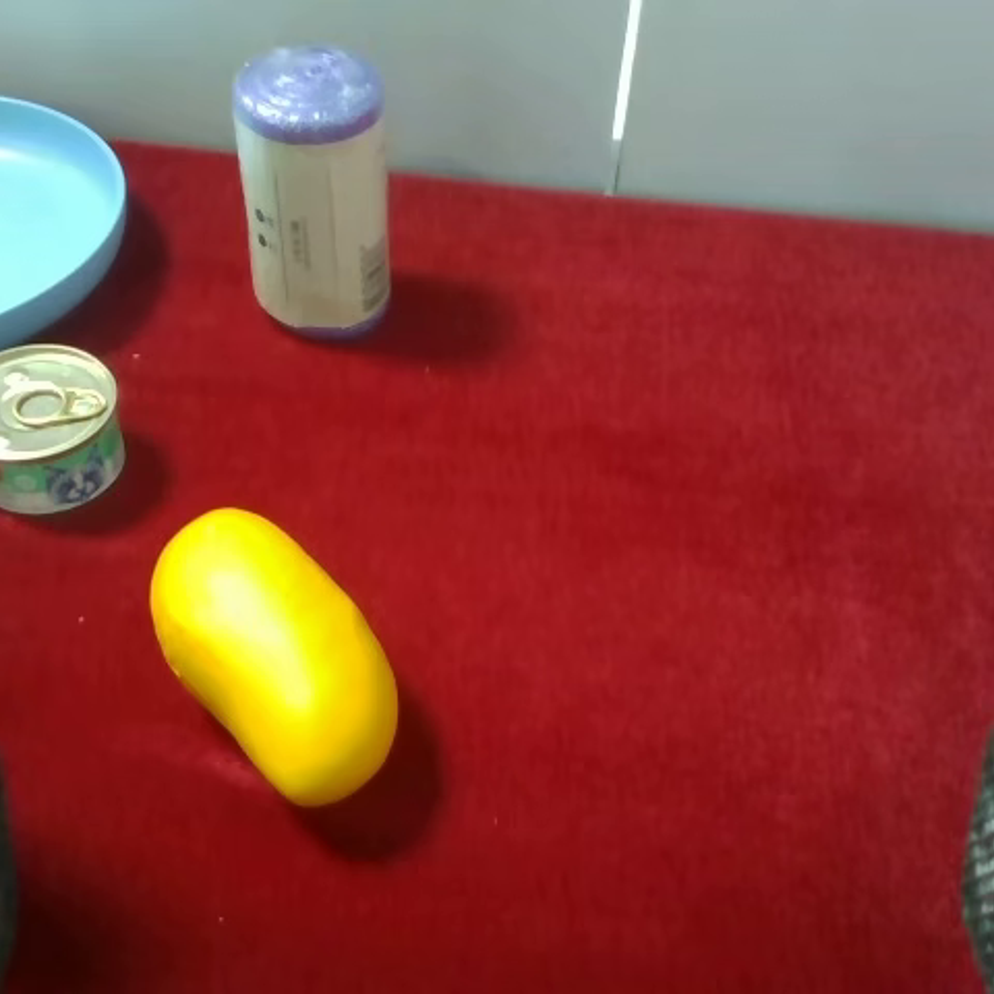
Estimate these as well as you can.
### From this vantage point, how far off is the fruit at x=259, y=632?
40.0 centimeters

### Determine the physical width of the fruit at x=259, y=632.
5.9 centimeters

